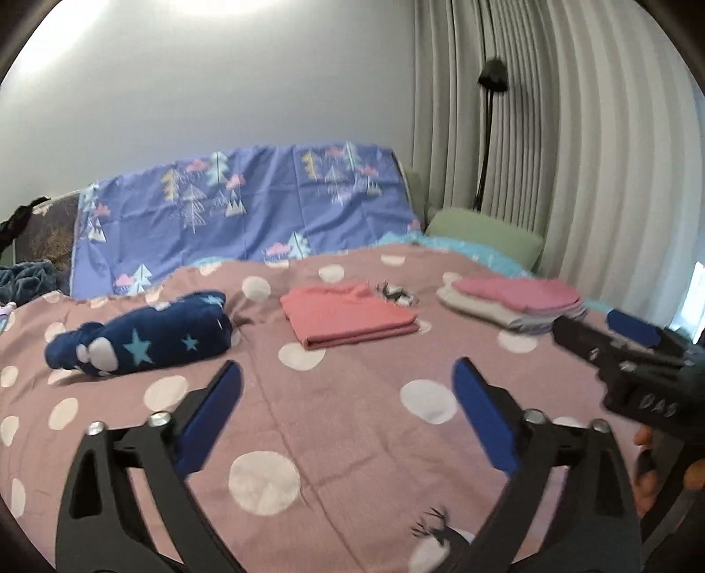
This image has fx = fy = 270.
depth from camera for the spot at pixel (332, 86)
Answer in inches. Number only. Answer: 43.8
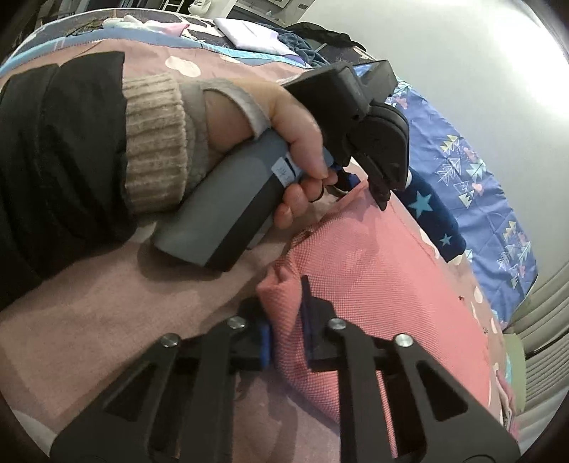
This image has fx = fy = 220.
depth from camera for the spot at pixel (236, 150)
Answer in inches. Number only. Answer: 3.7
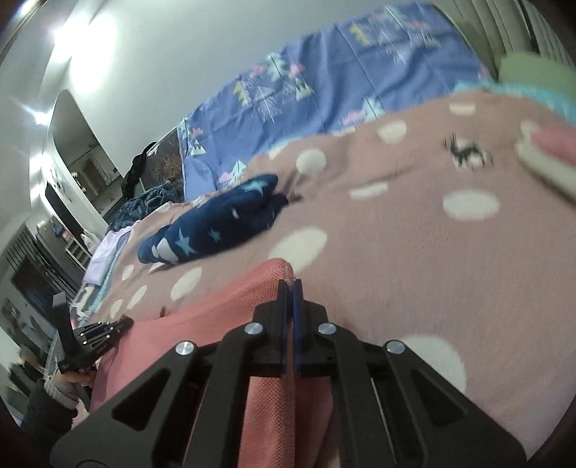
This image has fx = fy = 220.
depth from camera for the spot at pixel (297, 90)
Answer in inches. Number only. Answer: 29.9
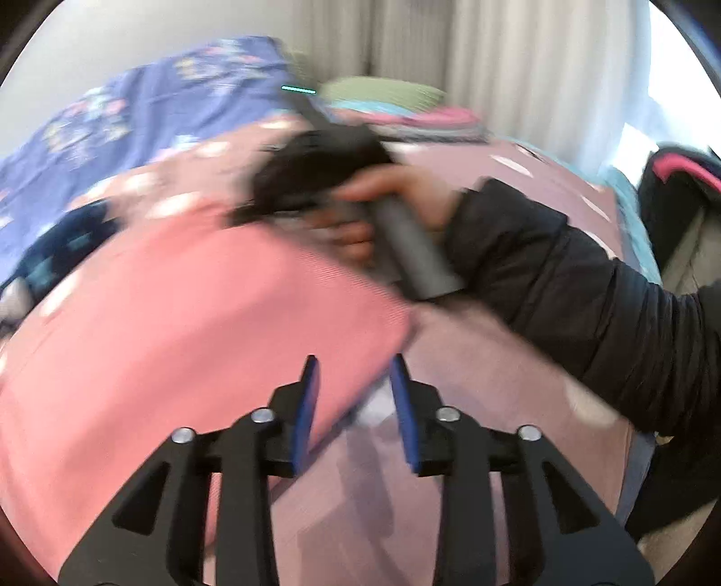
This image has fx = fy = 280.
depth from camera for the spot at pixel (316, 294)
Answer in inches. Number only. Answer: 7.1
